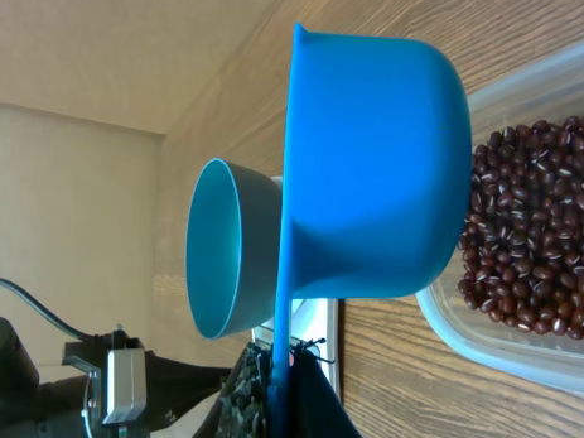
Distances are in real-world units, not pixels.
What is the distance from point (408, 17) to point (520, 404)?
0.280 metres

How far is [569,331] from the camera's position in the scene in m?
0.165

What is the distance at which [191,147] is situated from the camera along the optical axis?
2.838 ft

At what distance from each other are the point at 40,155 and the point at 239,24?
1.842ft

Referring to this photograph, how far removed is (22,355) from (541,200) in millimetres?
354

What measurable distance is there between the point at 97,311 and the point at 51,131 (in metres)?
0.440

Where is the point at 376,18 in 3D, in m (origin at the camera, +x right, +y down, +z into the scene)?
(0.073, -0.175, 0.355)

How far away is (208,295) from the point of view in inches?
17.03

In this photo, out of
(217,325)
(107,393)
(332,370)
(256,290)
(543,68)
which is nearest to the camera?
(543,68)

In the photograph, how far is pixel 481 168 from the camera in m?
0.196

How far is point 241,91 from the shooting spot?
0.632 m

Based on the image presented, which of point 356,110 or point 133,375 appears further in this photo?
point 133,375

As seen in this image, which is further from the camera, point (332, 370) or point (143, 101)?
point (143, 101)

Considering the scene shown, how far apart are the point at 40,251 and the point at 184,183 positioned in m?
0.360

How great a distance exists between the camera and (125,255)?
1042mm

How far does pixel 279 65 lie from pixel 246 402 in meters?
0.508

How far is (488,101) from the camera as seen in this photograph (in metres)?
0.171

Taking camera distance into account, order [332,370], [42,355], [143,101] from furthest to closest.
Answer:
[42,355], [143,101], [332,370]

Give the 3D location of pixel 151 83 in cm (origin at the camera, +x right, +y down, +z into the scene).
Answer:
(-26.2, -25.2, 76.0)

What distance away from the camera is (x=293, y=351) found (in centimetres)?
8.9

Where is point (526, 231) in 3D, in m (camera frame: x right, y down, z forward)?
(0.105, 0.006, 0.184)

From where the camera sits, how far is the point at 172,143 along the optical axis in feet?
3.391

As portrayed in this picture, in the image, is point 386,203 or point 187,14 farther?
point 187,14
